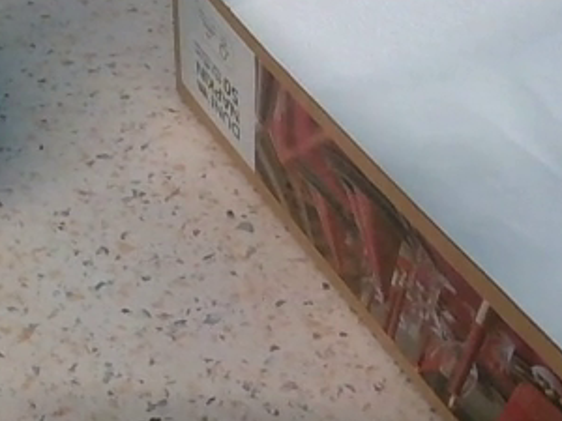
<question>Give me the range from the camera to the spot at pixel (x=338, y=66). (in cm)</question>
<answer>Around 23.6 cm</answer>
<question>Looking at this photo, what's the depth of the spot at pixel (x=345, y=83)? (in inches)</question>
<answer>Around 9.2 in</answer>
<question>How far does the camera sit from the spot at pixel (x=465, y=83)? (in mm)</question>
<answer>Around 242 mm</answer>
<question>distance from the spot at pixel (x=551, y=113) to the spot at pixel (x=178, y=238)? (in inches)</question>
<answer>Around 4.9 in</answer>
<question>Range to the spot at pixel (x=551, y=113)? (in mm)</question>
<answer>Around 237 mm</answer>
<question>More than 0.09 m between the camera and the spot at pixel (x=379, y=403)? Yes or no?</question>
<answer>Yes</answer>
